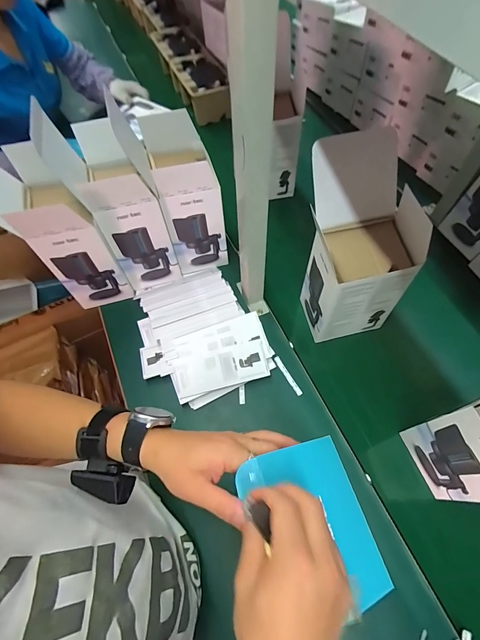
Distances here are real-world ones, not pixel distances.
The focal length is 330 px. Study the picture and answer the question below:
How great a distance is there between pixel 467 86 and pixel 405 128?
189 millimetres

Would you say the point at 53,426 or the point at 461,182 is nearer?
the point at 53,426

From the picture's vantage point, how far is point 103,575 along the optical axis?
12.44 inches

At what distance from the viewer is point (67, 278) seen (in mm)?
651

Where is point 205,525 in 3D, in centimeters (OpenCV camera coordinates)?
(-6.1, 36.2, 60.1)

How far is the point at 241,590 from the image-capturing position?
0.24m

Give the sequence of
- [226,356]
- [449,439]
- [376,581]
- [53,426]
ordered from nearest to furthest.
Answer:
[376,581]
[53,426]
[449,439]
[226,356]

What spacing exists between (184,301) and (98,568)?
1.541 feet

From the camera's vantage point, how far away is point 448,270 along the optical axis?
84.5 cm

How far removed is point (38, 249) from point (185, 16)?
107.5 cm

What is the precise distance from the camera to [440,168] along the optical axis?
0.85 meters

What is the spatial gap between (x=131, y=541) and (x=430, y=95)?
102.5 centimetres

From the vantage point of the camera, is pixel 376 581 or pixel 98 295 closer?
pixel 376 581

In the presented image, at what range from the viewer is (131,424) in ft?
1.16

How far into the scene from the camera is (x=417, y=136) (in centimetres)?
86.8

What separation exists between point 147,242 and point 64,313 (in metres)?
0.50

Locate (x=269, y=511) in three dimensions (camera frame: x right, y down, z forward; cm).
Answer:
(2.4, 15.1, 26.6)

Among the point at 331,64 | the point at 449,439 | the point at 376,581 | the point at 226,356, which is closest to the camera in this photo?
the point at 376,581

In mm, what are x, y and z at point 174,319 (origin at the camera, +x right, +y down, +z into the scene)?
(-135, -2, 684)

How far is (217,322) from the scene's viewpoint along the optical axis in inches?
26.99

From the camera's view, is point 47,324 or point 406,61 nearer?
point 406,61

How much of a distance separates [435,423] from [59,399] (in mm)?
522

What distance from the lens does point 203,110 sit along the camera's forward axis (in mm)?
1085
